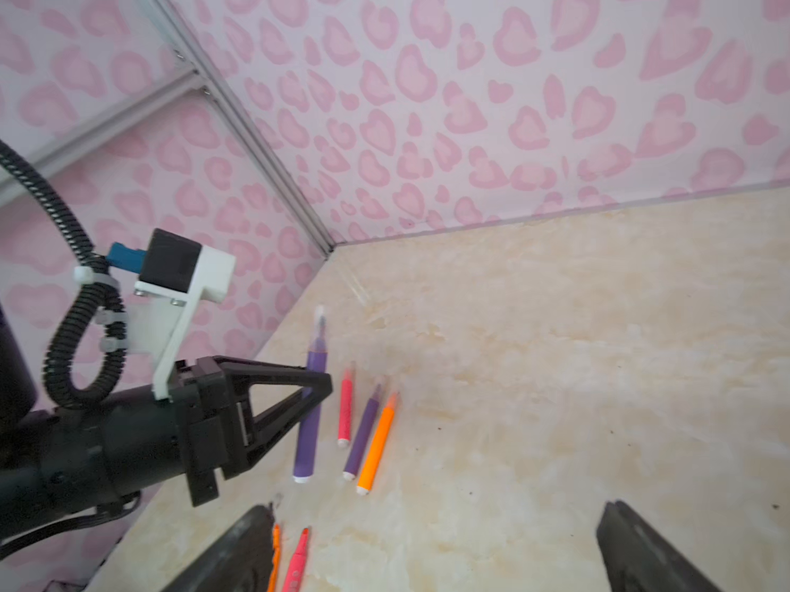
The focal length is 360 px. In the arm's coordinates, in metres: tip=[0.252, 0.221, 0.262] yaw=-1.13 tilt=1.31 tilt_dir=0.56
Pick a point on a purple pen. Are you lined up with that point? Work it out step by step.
Purple pen: at (358, 450)
Going straight down, the gripper lands: below the image
Error right in the image ≈ -0.209 m
Error up in the image ≈ 0.181 m
Image right, in the arm's axes = (cos(yaw), sin(yaw)) = (cos(-1.13), sin(-1.13)) = (0.427, -0.904)
Image up, in the arm's axes = (-sin(yaw), cos(yaw)) = (0.904, 0.427)
Move = error right * image right + error up * image up = -0.209 * (0.427, -0.904) + 0.181 * (0.904, 0.427) = (0.074, 0.266) m
Goal = tip + move = (0.252, 0.221) + (0.074, 0.266) = (0.326, 0.487) m
Distance to move = sqrt(0.074^2 + 0.266^2) = 0.276 m
Lined up (within 0.02 m)? 0.276 >= 0.02, so no
